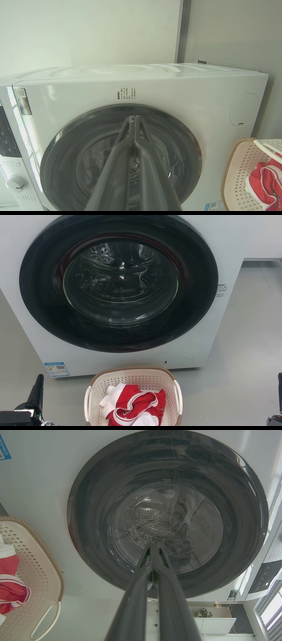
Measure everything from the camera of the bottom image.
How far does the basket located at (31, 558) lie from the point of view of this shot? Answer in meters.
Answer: 0.434 m
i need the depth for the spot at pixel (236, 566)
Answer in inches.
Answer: 14.7 in
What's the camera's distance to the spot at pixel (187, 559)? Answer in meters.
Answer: 0.449 m
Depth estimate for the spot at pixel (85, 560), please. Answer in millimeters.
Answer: 442 mm
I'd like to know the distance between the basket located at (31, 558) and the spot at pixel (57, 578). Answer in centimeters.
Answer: 9.6 cm
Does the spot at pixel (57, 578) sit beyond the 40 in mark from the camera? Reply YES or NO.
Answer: NO
